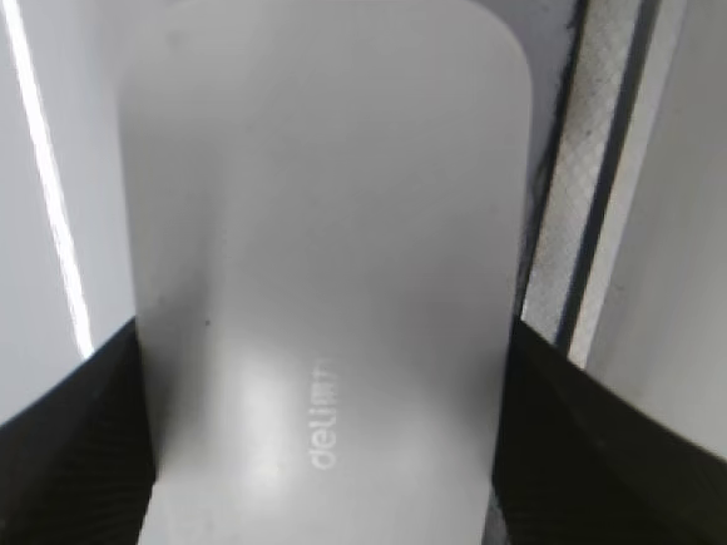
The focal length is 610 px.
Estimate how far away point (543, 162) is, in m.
0.14
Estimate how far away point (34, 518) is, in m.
0.07
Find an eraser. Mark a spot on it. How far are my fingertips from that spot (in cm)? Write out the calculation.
Where the fingertips would meet: pixel (322, 350), depth ≈ 12.1 cm
Eraser: pixel (326, 194), depth ≈ 9.5 cm
Ahead = object depth − fingertip depth = 9.5 − 12.1 = -2.6 cm
Right of the fingertips ≈ 0.1 cm
Down from the fingertips ≈ -3.0 cm
Distance = √(ahead² + right² + down²) = √((-2.6)² + 0.1² + (-3.0)²) = 4.0 cm
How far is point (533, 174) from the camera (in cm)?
14.2
